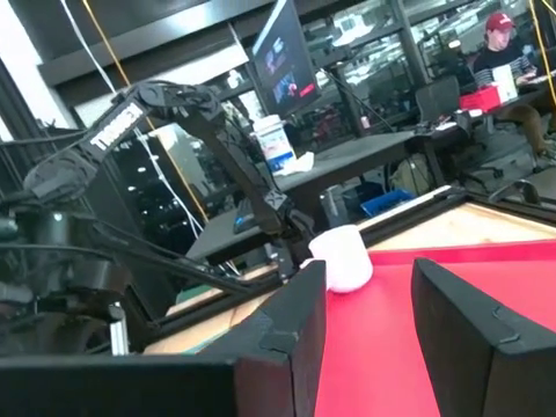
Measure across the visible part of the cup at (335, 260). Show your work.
True size ≈ 11.0 cm
Edge pixels: (324, 231), (348, 291)
Size in the image = √((348 - 324)² + (291 - 231)²) = 65 px
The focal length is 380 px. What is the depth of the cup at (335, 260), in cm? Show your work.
Distance from the camera = focal length · true size / size in the image = 380 · 11.0 / 65 = 64.3 cm
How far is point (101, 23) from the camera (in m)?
2.888
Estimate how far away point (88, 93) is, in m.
2.987
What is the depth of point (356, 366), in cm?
42.6
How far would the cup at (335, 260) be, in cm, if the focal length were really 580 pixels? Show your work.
Distance from the camera = focal length · true size / size in the image = 580 · 11.0 / 65 = 98.2 cm
